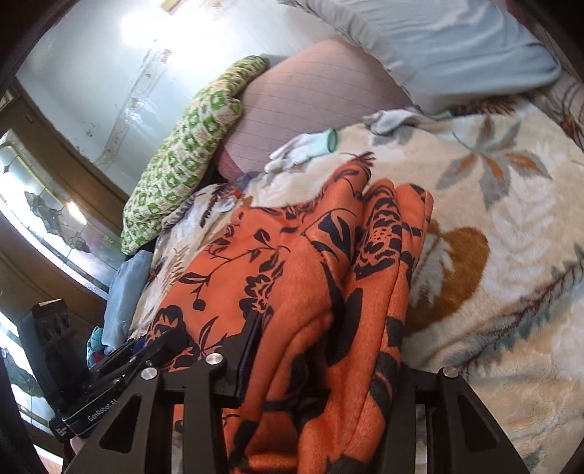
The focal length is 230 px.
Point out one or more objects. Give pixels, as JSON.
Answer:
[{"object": "garment", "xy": [292, 292]}, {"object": "window", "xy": [44, 219]}]

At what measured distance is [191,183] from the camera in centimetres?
52.9

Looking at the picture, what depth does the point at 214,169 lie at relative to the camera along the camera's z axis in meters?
0.574

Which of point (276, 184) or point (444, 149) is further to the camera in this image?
point (276, 184)

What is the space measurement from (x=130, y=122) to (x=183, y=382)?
1215mm

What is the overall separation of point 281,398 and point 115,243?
1.349 m

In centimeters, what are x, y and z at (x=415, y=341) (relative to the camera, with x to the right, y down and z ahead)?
(9.4, 6.6, 15.1)

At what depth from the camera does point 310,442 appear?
53 mm

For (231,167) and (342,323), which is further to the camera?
(231,167)

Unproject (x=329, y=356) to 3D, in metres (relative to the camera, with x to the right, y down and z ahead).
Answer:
(0.012, 0.035, 0.074)

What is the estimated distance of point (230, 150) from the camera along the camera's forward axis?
0.497 meters

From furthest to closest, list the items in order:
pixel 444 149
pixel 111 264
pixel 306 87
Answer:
pixel 111 264 → pixel 306 87 → pixel 444 149

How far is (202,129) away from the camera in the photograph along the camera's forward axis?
412 millimetres

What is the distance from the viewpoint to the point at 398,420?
0.048 metres

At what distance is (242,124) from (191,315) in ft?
1.518

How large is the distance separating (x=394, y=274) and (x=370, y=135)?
337 millimetres

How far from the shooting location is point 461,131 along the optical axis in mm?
211

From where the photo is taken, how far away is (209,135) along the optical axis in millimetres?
428
